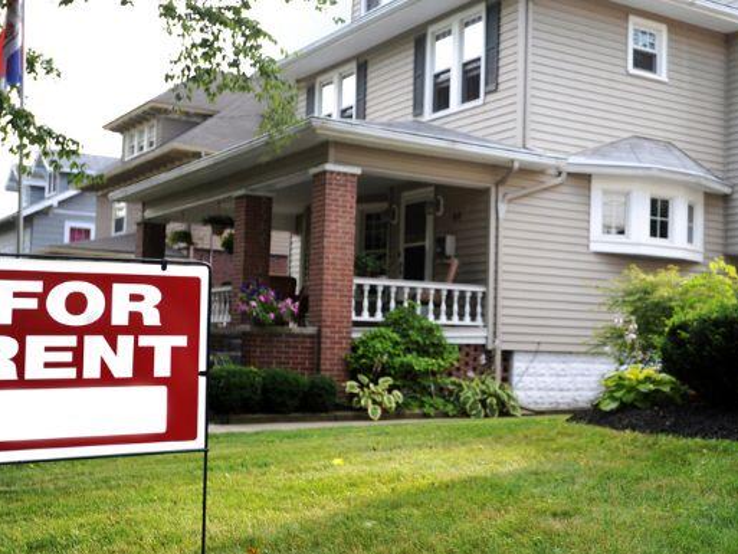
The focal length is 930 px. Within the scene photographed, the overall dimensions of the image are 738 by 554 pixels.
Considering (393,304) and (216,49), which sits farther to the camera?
(393,304)

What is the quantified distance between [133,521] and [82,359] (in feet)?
5.77

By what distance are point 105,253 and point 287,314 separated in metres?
12.5

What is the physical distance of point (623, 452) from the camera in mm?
7067

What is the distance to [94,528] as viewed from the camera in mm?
5199

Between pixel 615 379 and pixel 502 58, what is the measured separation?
8.85 metres

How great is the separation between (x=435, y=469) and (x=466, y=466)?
0.84ft

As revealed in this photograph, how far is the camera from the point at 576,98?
652 inches

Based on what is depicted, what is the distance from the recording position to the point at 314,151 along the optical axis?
13798 mm

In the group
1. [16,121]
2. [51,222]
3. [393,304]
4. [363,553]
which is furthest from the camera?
[51,222]

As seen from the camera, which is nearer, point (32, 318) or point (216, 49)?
point (32, 318)

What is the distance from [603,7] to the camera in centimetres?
1696

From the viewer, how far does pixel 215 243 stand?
25.3 meters

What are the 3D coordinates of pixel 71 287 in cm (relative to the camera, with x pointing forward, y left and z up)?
(390, 124, -4)

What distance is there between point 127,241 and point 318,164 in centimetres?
1337

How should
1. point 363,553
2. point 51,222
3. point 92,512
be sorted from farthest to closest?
point 51,222, point 92,512, point 363,553

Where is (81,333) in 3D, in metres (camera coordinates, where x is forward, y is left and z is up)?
(3.91, 1.20, -0.23)

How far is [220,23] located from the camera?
9.59 meters

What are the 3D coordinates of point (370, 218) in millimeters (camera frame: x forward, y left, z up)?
(18813, -30, 1189)

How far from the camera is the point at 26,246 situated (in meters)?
39.0

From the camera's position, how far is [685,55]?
1803 cm

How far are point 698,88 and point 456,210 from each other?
5886 mm

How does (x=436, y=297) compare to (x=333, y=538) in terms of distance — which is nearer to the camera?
(x=333, y=538)
